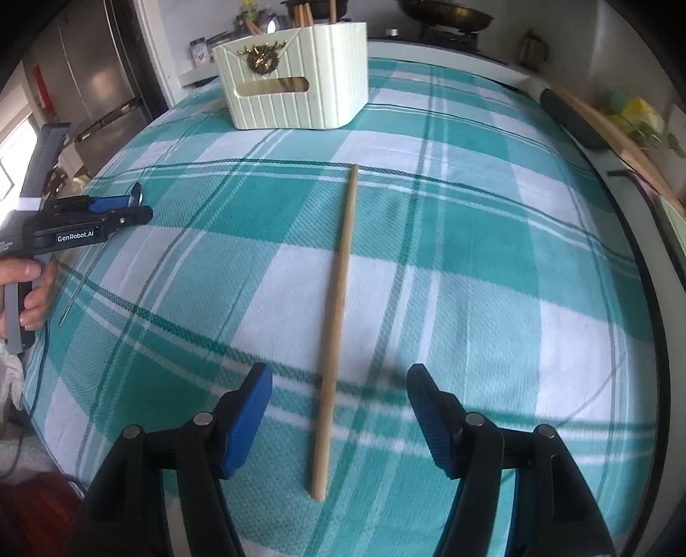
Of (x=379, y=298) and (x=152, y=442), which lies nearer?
(x=152, y=442)

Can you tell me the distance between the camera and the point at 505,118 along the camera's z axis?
0.912 ft

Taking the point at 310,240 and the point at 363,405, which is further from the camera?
the point at 310,240

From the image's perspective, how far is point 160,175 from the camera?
249 mm

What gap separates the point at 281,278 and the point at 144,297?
0.112 metres

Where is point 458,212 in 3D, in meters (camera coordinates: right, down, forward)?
(0.091, -0.063, 0.177)

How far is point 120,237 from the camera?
20.0 centimetres

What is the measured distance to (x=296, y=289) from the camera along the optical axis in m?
0.154

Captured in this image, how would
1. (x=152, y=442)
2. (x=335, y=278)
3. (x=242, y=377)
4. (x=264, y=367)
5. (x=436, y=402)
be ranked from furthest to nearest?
1. (x=335, y=278)
2. (x=242, y=377)
3. (x=264, y=367)
4. (x=436, y=402)
5. (x=152, y=442)

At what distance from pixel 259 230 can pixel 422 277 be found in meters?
0.117

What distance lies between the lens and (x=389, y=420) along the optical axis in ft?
0.380

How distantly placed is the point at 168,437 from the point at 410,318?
12.7cm

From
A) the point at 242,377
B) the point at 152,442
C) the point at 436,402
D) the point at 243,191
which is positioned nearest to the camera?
the point at 152,442

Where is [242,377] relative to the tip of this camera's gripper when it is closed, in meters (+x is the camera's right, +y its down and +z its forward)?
(-0.053, 0.007, 0.001)

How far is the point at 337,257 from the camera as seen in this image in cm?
16.3

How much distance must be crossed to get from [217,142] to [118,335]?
25.6 centimetres

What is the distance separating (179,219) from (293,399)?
18.5 cm

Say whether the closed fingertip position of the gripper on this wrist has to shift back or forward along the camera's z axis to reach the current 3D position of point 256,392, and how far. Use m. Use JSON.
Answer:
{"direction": "back", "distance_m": 0.034}

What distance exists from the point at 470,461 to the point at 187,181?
31.2cm

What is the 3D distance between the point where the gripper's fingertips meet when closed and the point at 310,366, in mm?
16

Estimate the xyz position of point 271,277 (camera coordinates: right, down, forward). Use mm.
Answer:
(-42, -12, 160)

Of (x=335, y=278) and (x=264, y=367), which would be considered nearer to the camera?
(x=264, y=367)

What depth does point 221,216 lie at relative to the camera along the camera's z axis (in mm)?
192

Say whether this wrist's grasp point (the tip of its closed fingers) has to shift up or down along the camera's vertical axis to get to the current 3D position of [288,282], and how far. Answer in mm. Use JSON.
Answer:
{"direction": "up", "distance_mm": 45}

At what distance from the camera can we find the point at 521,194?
188 mm

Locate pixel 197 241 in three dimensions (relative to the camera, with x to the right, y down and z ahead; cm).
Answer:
(-10.9, -4.3, 18.1)

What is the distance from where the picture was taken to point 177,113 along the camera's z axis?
39.1 cm
